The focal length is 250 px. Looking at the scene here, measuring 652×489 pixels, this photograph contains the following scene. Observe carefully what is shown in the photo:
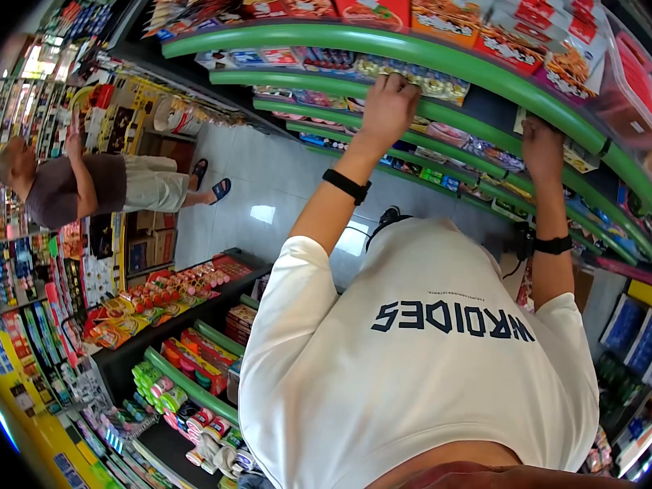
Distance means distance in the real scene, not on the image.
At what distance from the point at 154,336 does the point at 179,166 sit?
1.307 metres

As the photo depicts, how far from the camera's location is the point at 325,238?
401 mm

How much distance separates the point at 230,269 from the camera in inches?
54.23

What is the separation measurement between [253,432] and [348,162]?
0.388 m

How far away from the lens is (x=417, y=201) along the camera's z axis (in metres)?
1.370

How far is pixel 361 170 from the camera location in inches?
15.49

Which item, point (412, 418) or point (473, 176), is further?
point (473, 176)

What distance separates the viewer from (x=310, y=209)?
0.400 metres

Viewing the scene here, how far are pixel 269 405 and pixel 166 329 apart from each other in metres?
0.831

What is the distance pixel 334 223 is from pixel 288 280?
0.123m

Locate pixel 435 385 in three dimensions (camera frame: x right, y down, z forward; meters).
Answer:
(0.096, 0.127, 0.184)

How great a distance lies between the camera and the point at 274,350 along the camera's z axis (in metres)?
0.250

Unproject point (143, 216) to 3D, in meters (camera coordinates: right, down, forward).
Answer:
(-1.347, -0.202, 1.475)

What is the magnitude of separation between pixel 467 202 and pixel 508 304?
1.052 metres

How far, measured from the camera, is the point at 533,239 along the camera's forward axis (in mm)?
320

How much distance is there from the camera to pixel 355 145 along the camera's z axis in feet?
1.282

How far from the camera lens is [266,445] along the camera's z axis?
0.538ft

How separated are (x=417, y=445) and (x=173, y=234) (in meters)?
2.143

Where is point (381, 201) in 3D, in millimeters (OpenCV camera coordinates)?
(293, -227, 1292)
